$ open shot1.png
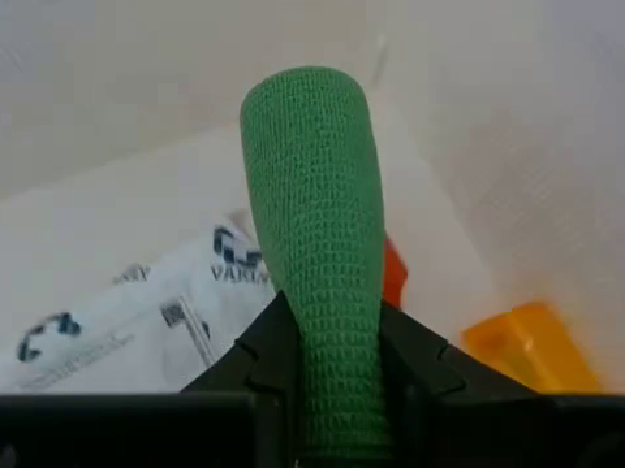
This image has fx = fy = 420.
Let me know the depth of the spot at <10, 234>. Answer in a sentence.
From the viewpoint of this photo, the spot at <10, 234> is 21 centimetres away.
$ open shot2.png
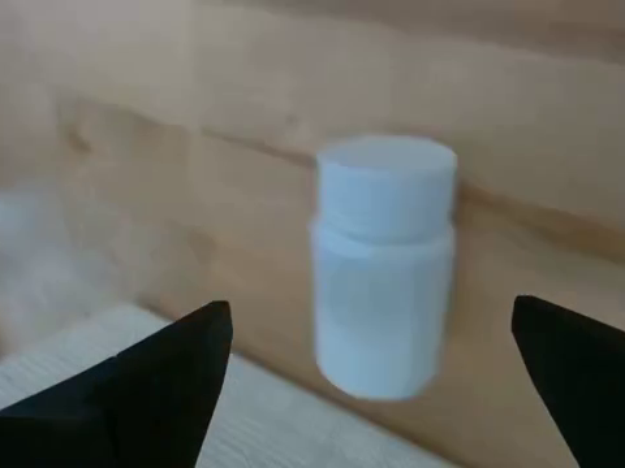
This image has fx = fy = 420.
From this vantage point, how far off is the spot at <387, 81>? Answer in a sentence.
The spot at <387, 81> is at a depth of 11 centimetres.
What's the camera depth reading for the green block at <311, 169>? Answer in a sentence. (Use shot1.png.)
From where the picture was taken, the green block at <311, 169> is about 10 centimetres away.
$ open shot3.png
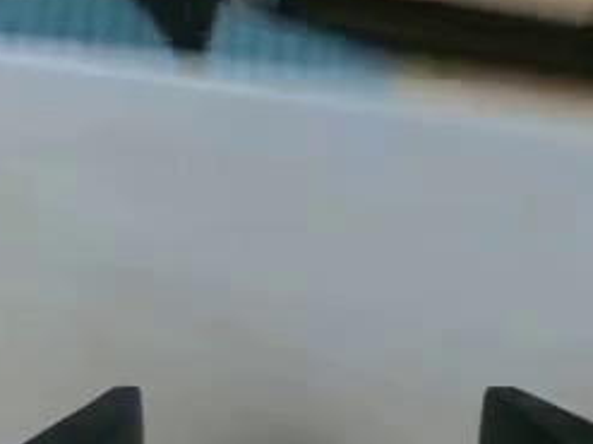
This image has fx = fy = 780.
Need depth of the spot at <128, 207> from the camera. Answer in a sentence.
The estimated depth of the spot at <128, 207> from the camera is 25 centimetres.
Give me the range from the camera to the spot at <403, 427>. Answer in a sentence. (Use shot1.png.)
The spot at <403, 427> appears at a camera distance of 7 centimetres.
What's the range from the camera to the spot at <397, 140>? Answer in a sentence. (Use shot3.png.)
Looking through the camera, the spot at <397, 140> is about 23 centimetres away.
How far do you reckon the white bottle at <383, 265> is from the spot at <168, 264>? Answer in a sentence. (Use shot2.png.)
The distance separating the white bottle at <383, 265> and the spot at <168, 264> is roughly 14 centimetres.
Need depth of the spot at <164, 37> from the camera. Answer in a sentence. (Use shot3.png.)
The distance between the camera and the spot at <164, 37> comes out to 32 centimetres.
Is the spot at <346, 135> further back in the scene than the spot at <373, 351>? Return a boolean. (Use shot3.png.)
false
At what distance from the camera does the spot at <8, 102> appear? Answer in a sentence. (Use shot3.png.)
The distance between the camera and the spot at <8, 102> comes out to 22 centimetres.
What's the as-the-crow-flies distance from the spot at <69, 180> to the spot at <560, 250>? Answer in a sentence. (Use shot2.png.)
As the crow flies, the spot at <69, 180> to the spot at <560, 250> is 22 centimetres.
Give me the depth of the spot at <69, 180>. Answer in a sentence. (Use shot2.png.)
The distance between the lens and the spot at <69, 180> is 22 centimetres.
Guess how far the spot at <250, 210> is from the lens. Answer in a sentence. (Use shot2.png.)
The distance between the camera and the spot at <250, 210> comes out to 16 centimetres.
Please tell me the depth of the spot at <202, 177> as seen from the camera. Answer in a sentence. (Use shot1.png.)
The distance between the camera and the spot at <202, 177> comes out to 24 centimetres.
